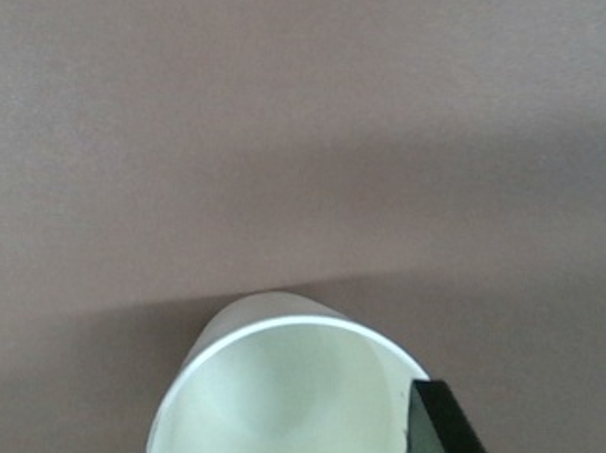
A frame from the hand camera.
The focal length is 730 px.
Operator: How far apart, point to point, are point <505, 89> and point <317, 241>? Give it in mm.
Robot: about 88 mm
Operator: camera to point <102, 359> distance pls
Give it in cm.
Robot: about 26 cm
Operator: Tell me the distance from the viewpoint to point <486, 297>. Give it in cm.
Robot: about 28 cm
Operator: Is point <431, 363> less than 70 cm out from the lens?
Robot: yes
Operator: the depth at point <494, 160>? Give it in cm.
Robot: about 27 cm
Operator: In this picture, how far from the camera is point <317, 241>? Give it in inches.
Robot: about 10 in
